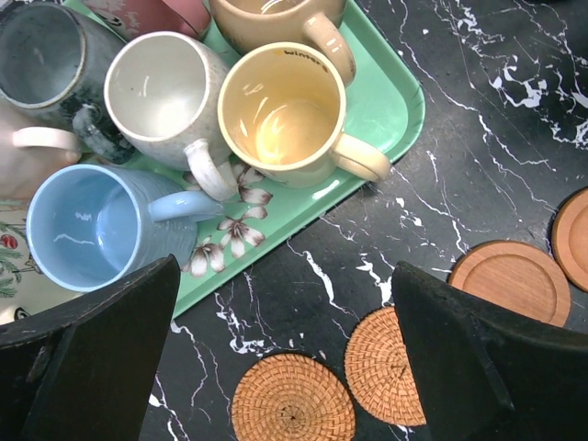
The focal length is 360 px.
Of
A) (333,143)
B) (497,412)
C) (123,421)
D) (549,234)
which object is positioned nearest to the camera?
(497,412)

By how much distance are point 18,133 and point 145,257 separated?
138 millimetres

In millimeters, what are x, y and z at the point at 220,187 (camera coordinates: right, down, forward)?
(-47, -24, 252)

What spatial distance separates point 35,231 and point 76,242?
1.49 inches

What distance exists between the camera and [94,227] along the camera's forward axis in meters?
0.32

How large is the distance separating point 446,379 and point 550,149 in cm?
27.2

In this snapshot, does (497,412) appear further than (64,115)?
No

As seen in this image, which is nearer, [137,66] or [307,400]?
[137,66]

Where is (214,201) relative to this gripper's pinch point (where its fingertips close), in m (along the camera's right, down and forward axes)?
(-0.052, -0.035, 0.119)

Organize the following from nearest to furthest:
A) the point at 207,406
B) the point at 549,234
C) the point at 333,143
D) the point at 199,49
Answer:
the point at 333,143
the point at 199,49
the point at 549,234
the point at 207,406

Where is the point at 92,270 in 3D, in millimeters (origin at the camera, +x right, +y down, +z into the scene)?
(-157, 38, 288)

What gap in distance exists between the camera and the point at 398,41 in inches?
12.11

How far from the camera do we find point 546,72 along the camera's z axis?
0.29 metres

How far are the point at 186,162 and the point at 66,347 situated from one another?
0.673ft

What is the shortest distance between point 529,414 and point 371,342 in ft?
0.80

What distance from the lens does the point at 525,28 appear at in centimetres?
29.1

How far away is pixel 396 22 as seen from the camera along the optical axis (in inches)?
12.13

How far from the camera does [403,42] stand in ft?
1.01

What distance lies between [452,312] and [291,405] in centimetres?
25.7

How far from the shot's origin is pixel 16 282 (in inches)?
9.98

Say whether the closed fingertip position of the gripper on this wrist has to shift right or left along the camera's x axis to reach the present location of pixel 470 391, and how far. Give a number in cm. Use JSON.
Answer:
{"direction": "right", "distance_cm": 4.5}

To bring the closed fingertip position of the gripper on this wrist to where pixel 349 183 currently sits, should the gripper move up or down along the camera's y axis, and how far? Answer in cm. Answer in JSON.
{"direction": "up", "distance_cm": 5.2}

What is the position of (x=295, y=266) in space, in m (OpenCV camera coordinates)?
(0.007, 0.039, 0.317)

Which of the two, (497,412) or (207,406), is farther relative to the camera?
(207,406)

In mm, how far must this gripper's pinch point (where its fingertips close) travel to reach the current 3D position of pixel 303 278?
170

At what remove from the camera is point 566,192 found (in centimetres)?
28.3

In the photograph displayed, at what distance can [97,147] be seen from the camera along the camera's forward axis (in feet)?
0.87
